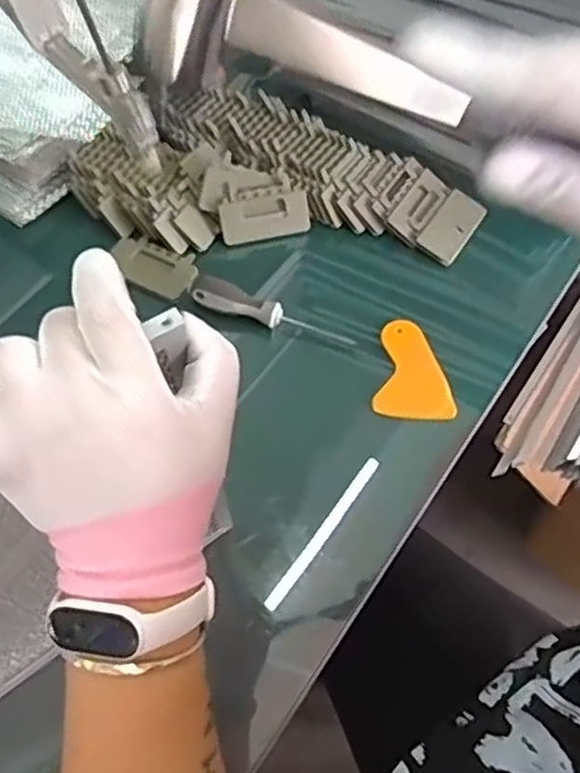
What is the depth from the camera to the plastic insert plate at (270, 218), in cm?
70.0
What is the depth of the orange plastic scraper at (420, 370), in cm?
64.2
